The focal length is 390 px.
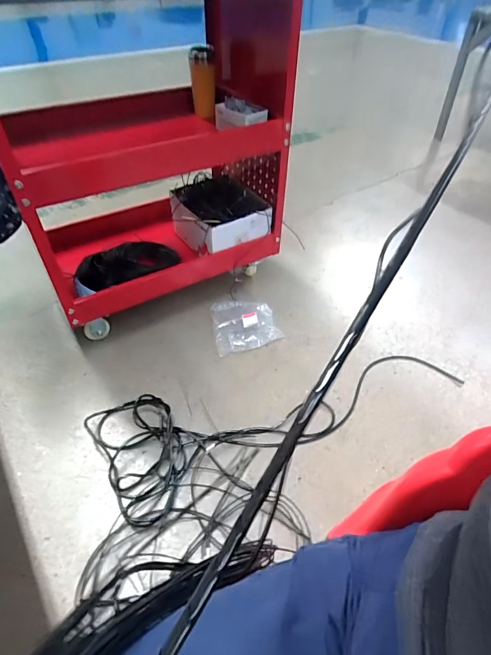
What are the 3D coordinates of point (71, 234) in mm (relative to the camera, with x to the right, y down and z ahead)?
(-692, -369, 1557)

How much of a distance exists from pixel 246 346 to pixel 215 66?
95.9 centimetres

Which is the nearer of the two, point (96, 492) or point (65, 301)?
point (96, 492)

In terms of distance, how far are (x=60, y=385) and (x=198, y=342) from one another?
1.375 ft

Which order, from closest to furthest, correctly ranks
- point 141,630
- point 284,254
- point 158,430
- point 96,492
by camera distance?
point 141,630
point 96,492
point 158,430
point 284,254

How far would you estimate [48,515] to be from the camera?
863 mm

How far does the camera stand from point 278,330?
1251mm

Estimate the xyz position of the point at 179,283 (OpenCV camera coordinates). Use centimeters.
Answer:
(-21.4, -14.2, 126.8)

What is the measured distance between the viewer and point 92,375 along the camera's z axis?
115.0 centimetres

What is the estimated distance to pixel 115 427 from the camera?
1010 millimetres

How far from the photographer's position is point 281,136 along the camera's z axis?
43.67 inches

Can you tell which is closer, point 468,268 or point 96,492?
point 96,492

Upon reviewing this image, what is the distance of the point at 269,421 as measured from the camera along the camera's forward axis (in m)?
1.05

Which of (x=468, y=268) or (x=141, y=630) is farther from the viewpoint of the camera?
(x=468, y=268)

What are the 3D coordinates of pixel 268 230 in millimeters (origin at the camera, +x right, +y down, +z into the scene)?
(78, -328, 1327)

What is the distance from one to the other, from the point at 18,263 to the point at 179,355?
872 millimetres

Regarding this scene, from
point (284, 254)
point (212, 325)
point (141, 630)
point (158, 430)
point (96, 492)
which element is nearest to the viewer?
point (141, 630)

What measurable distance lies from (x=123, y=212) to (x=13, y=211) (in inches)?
25.47

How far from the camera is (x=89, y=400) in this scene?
1089mm

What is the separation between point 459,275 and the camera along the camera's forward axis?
1.34m

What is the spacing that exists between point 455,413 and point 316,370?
15.21 inches

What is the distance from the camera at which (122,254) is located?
1.28 m

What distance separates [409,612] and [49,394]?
1.05 meters
